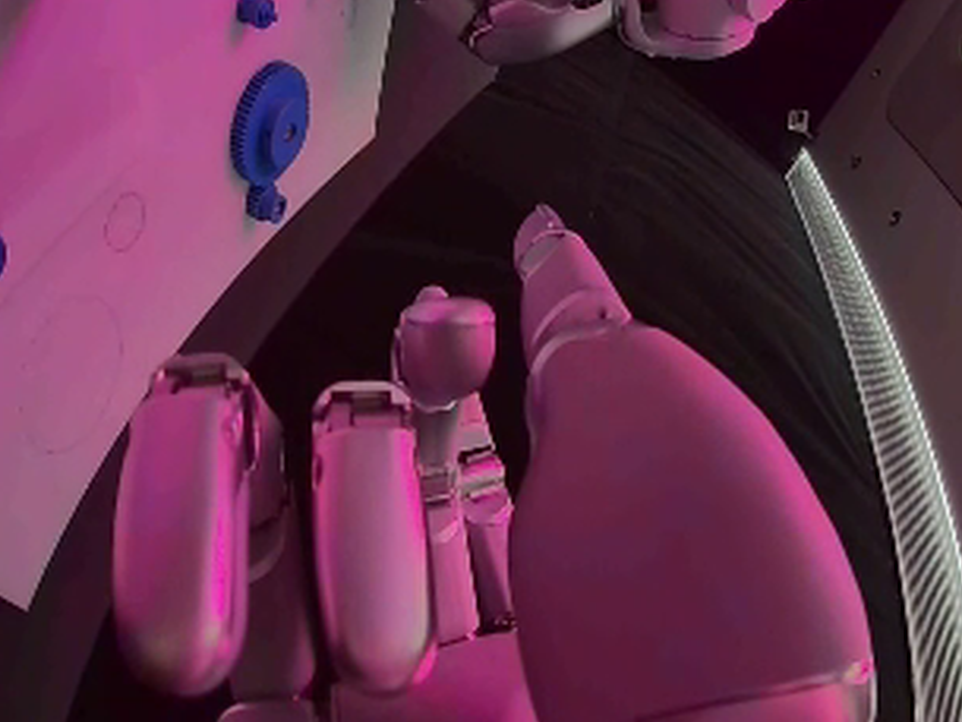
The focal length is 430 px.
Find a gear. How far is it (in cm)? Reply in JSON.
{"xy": [269, 118], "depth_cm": 18.8}
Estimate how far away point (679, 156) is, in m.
1.660
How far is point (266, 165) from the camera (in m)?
0.205
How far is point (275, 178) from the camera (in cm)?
22.0
